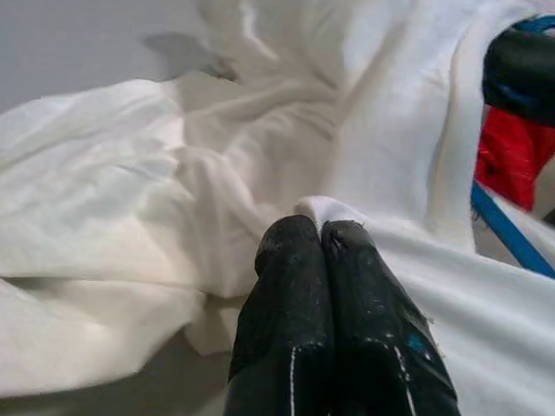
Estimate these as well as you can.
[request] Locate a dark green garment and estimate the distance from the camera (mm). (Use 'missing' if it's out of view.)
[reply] missing
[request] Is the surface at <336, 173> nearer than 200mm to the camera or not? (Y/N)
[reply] Y
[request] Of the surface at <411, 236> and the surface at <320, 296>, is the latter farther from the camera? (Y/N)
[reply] N
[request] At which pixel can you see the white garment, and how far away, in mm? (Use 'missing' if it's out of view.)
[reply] <311, 206>, 99mm
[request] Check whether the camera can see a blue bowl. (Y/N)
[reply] N
